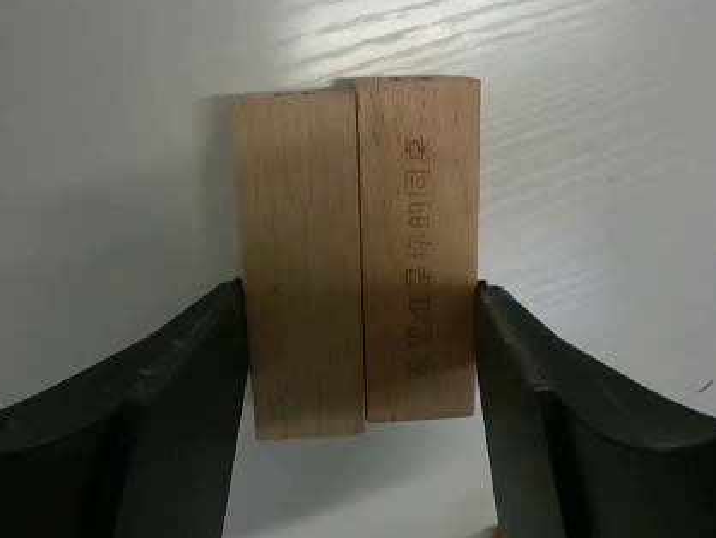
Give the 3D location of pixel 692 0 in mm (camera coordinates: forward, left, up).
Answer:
(147, -78, 62)

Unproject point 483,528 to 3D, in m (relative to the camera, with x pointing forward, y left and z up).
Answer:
(0.186, -0.034, -0.070)

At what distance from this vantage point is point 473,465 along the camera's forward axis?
7.03 inches

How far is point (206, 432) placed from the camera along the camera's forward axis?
0.378 ft

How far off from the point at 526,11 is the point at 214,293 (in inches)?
3.53

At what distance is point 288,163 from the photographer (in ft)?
0.426

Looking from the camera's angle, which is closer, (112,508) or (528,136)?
(112,508)

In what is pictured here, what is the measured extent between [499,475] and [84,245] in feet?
0.306

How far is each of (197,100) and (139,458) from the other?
7.6cm

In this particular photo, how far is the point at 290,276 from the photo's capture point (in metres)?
0.138

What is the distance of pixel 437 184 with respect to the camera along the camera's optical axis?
13.3cm

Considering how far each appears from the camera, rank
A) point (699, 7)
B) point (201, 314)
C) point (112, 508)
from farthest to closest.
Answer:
point (699, 7), point (201, 314), point (112, 508)

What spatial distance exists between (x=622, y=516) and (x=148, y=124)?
114 mm

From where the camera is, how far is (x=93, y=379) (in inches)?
3.76

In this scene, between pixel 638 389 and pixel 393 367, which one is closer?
pixel 638 389

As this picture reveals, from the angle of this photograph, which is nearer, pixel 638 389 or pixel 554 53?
pixel 638 389

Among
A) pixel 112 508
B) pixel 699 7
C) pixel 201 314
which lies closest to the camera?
pixel 112 508

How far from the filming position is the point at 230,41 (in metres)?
0.133

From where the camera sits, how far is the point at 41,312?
14.4 centimetres

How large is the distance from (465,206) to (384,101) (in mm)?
27

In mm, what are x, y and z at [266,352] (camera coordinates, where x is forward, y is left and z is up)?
(143, 19, -17)

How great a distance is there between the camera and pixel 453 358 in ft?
0.479
